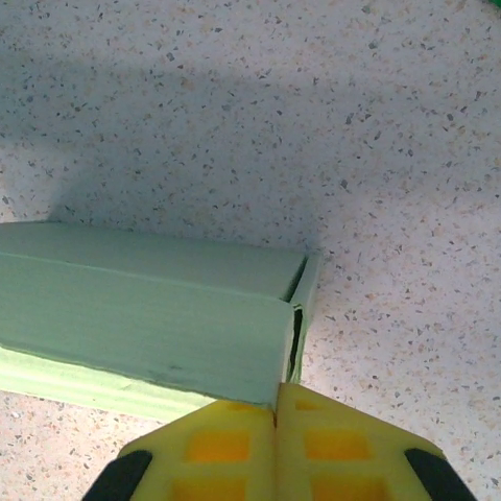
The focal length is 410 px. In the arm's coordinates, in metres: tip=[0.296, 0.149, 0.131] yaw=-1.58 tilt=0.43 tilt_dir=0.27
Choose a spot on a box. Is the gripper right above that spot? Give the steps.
Box: at (140, 324)
Going straight down, the gripper lands at: (304, 313)
Offset right in the image ≈ -0.034 m
Offset up in the image ≈ 0.017 m, after correcting for the viewing angle (in raw pixels, the point is below the landing spot)
Image right, in the arm's axes = (cos(yaw), sin(yaw)) = (cos(-1.58), sin(-1.58)) = (-0.009, -1.000)
Image up, in the arm's axes = (-sin(yaw), cos(yaw)) = (1.000, -0.009)
Move = offset right × image right + offset up × image up = -0.034 × (-0.009, -1.000) + 0.017 × (1.000, -0.009) = (0.017, 0.034) m
Goal = tip + move = (0.296, 0.149) + (0.017, 0.034) = (0.313, 0.183) m
Length of the move = √(0.017² + 0.034²) = 0.038 m
Lined up (within 0.02 m)? 0.038 ≥ 0.02, so no
